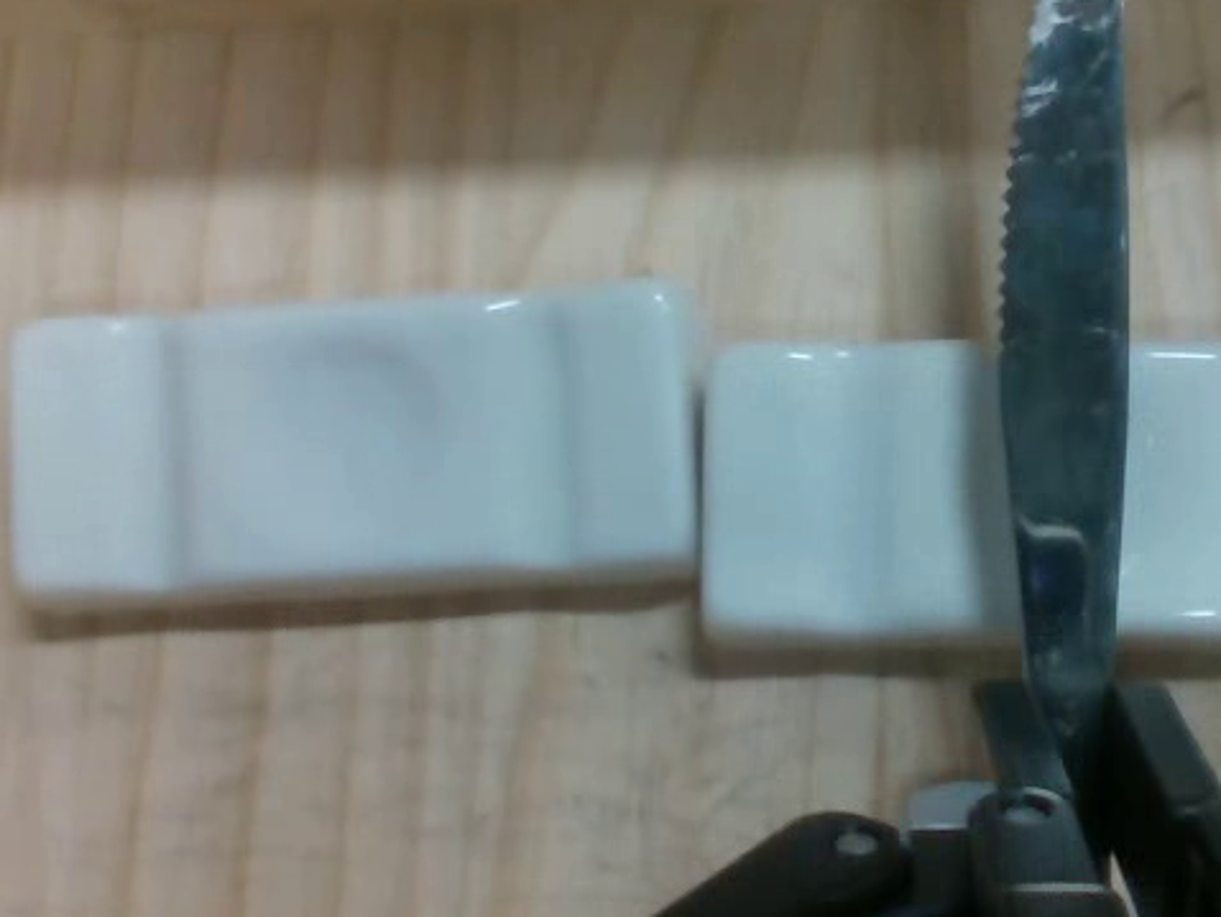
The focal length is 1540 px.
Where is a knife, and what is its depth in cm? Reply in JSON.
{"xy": [1063, 300], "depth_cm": 17.8}
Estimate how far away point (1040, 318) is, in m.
0.179
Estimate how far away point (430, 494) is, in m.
0.237
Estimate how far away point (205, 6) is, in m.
0.270
